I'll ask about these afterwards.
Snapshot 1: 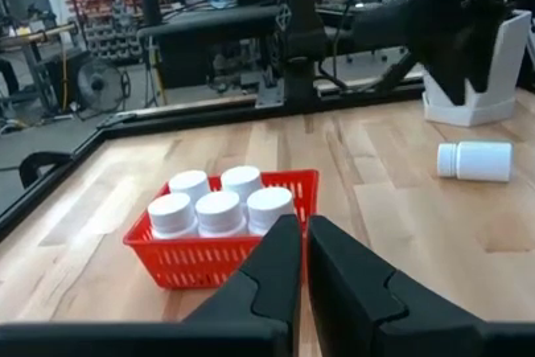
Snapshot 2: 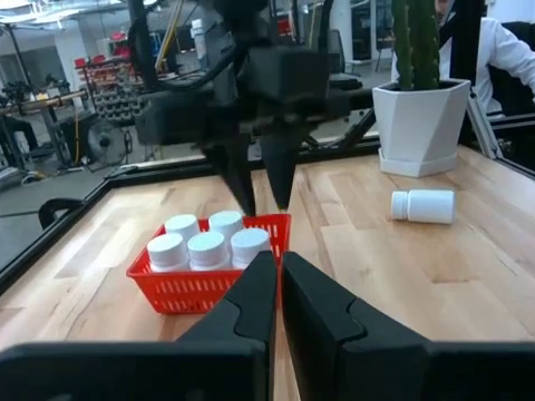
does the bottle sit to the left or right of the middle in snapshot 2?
right
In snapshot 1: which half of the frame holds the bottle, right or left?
right
